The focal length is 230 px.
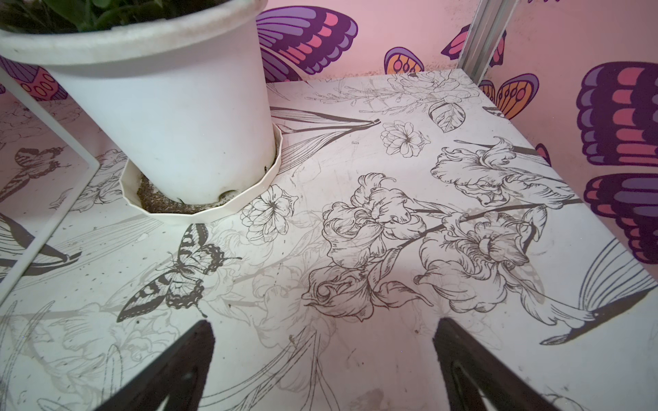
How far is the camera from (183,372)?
0.255 ft

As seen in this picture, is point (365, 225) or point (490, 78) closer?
point (365, 225)

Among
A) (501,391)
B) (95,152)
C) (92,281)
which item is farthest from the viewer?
(95,152)

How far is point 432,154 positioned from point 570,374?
193 mm

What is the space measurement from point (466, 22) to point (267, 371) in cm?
50.2

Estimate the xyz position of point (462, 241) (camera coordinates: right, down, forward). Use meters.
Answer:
(0.119, 0.032, 0.198)

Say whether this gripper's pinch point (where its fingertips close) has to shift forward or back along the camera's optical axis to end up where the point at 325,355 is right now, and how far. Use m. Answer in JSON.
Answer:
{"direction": "forward", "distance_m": 0.057}

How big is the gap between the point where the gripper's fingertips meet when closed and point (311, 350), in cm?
7.3

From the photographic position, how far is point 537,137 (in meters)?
0.309

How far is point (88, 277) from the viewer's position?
0.628ft

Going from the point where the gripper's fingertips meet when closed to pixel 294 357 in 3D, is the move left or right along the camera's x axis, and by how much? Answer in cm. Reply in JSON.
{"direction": "left", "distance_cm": 2.0}

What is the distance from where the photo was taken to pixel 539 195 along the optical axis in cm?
22.3

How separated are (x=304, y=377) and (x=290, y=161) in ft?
0.626

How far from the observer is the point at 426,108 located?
12.45 inches

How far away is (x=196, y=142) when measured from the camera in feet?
0.572

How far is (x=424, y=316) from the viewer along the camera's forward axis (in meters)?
0.164

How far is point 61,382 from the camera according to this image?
149 millimetres

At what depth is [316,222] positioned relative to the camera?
0.214 metres

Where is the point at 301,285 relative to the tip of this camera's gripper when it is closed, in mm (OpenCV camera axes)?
(-17, 10, 85)

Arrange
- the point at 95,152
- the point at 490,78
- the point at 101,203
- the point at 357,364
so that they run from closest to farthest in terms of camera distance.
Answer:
1. the point at 357,364
2. the point at 101,203
3. the point at 95,152
4. the point at 490,78

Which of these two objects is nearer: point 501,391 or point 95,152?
point 501,391

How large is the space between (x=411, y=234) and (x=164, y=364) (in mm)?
185

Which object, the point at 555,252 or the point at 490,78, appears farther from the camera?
the point at 490,78

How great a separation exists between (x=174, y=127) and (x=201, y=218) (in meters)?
0.081

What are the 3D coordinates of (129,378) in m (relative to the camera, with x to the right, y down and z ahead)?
(-0.125, 0.107, 0.149)

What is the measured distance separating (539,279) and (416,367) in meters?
0.119

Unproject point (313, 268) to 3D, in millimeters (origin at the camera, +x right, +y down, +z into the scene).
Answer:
(-8, 50, 188)
